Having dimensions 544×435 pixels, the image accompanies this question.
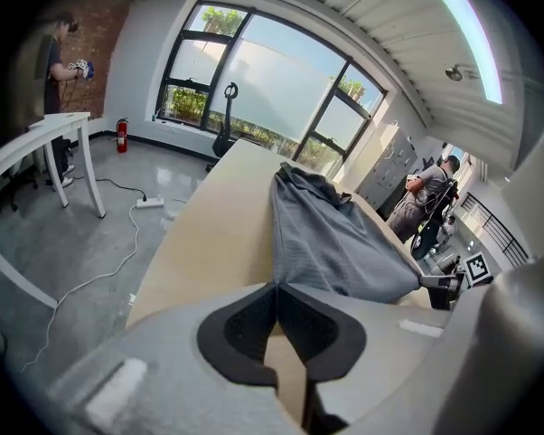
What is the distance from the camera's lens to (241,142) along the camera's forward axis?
628 mm

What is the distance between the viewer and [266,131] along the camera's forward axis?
2.054 metres

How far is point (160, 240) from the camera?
0.809 meters

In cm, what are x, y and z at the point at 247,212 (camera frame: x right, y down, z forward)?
(-4.5, -0.8, 24.2)

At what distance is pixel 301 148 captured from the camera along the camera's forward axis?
219.2cm

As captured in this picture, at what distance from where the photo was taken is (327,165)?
8.205ft

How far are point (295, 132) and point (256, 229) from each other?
2.406m

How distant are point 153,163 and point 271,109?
188.2 centimetres

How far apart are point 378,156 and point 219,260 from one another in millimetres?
2416

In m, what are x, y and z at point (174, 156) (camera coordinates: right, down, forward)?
(-1.445, -0.910, 1.668)

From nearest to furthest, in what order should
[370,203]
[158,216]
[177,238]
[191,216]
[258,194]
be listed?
[177,238] < [191,216] < [258,194] < [158,216] < [370,203]

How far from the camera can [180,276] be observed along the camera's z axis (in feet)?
0.391

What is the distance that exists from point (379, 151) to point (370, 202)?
2.978ft

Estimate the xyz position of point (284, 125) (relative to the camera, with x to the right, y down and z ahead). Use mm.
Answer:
(200, -1534, 1994)

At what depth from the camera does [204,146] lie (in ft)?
5.929

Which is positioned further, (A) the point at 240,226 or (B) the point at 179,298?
(A) the point at 240,226

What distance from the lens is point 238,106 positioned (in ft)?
5.722

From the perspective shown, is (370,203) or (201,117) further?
(370,203)

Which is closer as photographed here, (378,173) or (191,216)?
(191,216)

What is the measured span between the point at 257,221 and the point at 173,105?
2775 millimetres

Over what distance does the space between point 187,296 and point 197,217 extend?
0.111 meters

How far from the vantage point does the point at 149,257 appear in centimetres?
69.2

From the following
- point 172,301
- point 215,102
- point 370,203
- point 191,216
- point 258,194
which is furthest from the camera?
point 370,203
